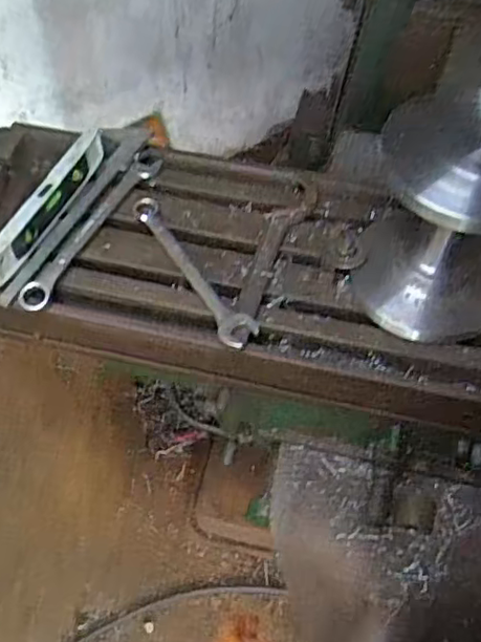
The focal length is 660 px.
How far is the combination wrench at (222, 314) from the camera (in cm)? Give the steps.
Opposite edges: (135, 207), (248, 342)
Real span across the view ≈ 18.8 cm
Span in pixels = √((248 - 135)² + (342 - 207)²) = 176 px
Distance = focal length × real span / span in pixels = 660 × 18.8 / 176 = 70.5 cm
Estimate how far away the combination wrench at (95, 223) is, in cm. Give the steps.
Opposite edges: (159, 158), (23, 310)
Real span across the view ≈ 22.7 cm
Span in pixels = √((159 - 23)² + (310 - 158)²) = 204 px
Distance = focal length × real span / span in pixels = 660 × 22.7 / 204 = 73.4 cm
